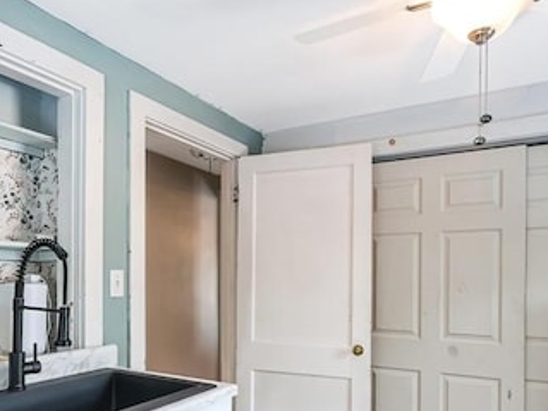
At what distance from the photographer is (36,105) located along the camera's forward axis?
179 centimetres

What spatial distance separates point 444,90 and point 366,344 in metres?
1.34

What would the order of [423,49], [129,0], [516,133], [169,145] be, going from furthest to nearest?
1. [169,145]
2. [516,133]
3. [423,49]
4. [129,0]

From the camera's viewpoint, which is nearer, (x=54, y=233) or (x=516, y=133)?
(x=54, y=233)

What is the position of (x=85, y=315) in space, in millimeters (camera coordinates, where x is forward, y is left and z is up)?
(1615, 716, -420)

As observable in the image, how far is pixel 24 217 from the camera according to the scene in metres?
1.73

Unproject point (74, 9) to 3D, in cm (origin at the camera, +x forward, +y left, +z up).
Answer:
(163, 70, 67)

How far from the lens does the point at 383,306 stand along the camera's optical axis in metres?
2.58

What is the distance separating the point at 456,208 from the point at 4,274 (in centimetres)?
218

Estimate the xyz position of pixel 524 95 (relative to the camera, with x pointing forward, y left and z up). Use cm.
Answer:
(237, -121, 51)

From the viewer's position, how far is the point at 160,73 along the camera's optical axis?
2.11 meters

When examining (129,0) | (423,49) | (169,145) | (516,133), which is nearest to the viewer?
(129,0)

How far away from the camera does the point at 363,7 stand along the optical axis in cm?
167

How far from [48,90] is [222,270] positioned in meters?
1.47

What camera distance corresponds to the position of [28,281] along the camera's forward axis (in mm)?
1490

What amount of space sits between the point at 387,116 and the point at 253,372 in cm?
164

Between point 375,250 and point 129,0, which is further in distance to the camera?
point 375,250

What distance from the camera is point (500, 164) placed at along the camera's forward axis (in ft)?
7.91

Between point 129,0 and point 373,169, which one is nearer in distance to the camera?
point 129,0

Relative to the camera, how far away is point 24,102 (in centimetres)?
176

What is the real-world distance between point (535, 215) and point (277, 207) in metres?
1.31

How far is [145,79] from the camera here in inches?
80.3

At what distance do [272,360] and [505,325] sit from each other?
3.99 ft
